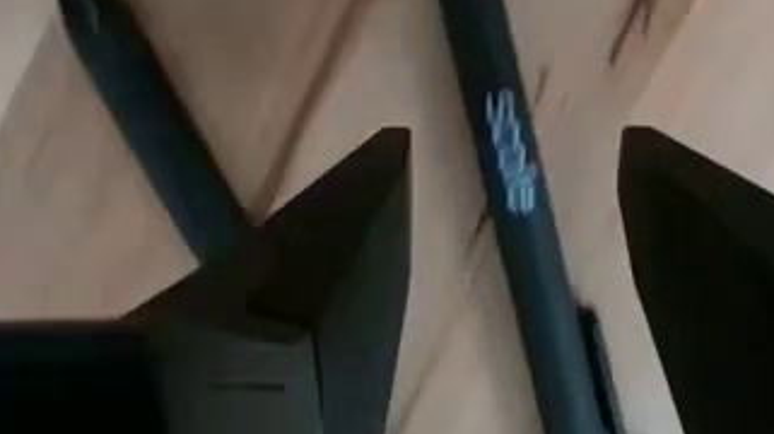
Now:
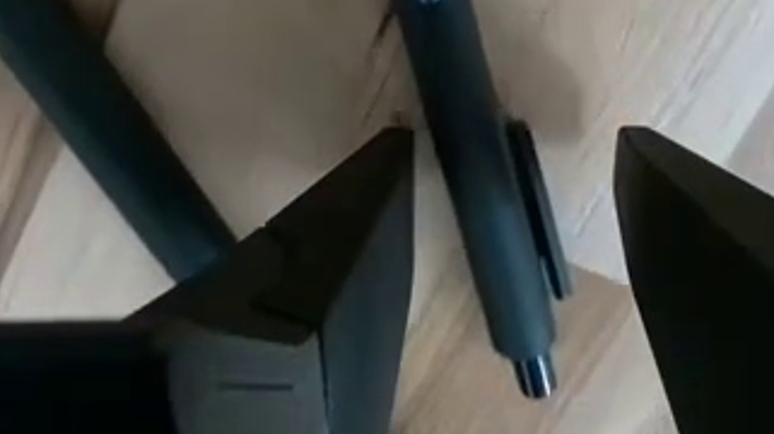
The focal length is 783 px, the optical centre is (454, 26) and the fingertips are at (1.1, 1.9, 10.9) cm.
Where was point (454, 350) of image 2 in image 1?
out of view
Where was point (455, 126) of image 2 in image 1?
[535, 312]
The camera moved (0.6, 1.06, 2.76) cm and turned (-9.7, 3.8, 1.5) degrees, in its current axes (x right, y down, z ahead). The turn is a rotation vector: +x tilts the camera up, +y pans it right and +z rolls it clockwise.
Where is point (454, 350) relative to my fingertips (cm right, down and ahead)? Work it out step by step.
Match in image 1: out of view, so can't triangulate
Estimated depth ≈ 12.2 cm
Right of the camera = (x - centre x) · depth / focal length = (454 - 454) · 12.2 / 783 = 0.0 cm
Down from the camera = (y - centre y) · depth / focal length = (350 - 26) · 12.2 / 783 = 5.0 cm
Offset = (right, down, depth) - fingertips = (0.0, 5.0, 12.2) - (1.1, 1.9, 10.9) = (-1.1, 3.1, 1.3) cm
Would closing now pinch that exact spot? no
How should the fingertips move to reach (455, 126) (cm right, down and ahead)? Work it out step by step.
Match in image 1: (535, 312)
Lens distortion: small
Without the rotation = (535, 312) rotated by (9.7, -3.8, -1.5) degrees = (486, 167)
Disparity in y = 167 - 126 = 41 px
Pixels from centre = 167 - 26 = 141 px
Depth = (focal length · move down - pixels from centre · move ahead) / disparity = (783 · 1.06 - 141 · 2.76) / 41 = (829.98 - 389.16) / 41 = 440.82 / 41 = 10.8 cm
Right of the camera = (x - centre x) · depth / focal length = (455 - 454) · 10.8 / 783 = 0.0 cm
Down from the camera = (y - centre y) · depth / focal length = (126 - 26) · 10.8 / 783 = 1.4 cm
Offset = (right, down, depth) - fingertips = (0.0, 1.4, 10.8) - (1.1, 1.9, 10.9) = (-1.1, -0.5, -0.1) cm
Would closing now pinch that exact spot? yes
